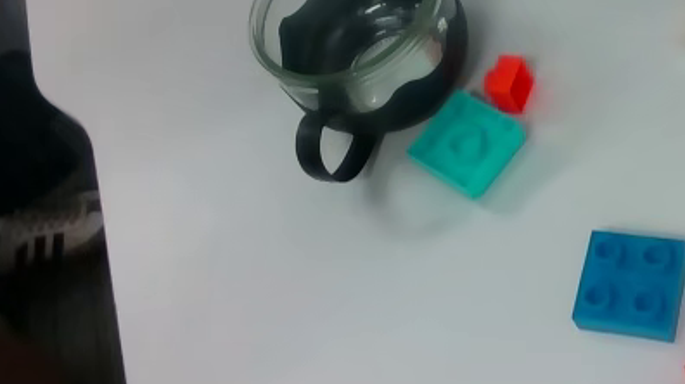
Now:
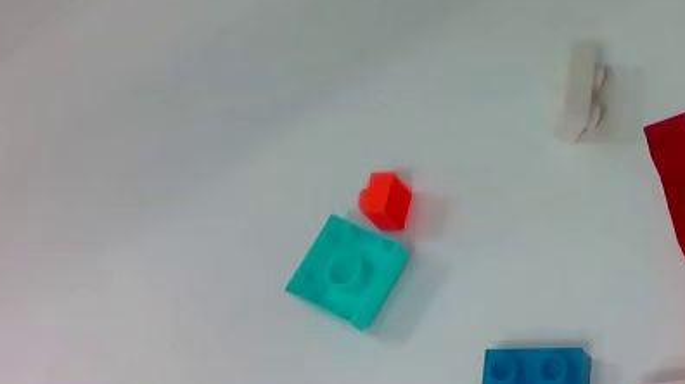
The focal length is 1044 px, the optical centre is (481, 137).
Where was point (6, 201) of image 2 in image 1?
[147, 40]
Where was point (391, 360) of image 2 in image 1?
[500, 229]
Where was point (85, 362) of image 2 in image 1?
[212, 194]
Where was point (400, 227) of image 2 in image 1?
[520, 109]
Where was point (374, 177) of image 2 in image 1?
[502, 60]
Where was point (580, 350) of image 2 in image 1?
[682, 242]
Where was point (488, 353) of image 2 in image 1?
[594, 234]
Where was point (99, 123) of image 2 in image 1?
out of view
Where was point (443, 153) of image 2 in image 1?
[570, 47]
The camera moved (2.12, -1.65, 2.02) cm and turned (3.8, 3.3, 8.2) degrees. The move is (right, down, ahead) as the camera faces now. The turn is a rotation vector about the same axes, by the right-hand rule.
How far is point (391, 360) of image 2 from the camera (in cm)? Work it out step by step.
Match in image 1: (500, 229)
Lens distortion: small
With the camera's turn undone = (500, 229) rotated by (-3.8, -3.3, -8.2) degrees = (458, 300)
Disparity in x = 458 - 391 = 67 px
Pixels from centre = 458 - 481 = -23 px
Depth = (focal length · move right - pixels from centre · move ahead) / disparity = (1044 · 2.12 - (-23) · 2.02) / 67 = (2213.28 - (-46.46)) / 67 = 2259.74 / 67 = 33.7 cm
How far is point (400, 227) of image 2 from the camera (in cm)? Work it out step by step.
Match in image 1: (520, 109)
Lens distortion: small
With the camera's turn undone = (520, 109) rotated by (-3.8, -3.3, -8.2) degrees = (461, 177)
Disparity in x = 461 - 400 = 61 px
Pixels from centre = 461 - 481 = -20 px
Depth = (focal length · move right - pixels from centre · move ahead) / disparity = (1044 · 2.12 - (-20) · 2.02) / 61 = (2213.28 - (-40.4)) / 61 = 2253.68 / 61 = 36.9 cm
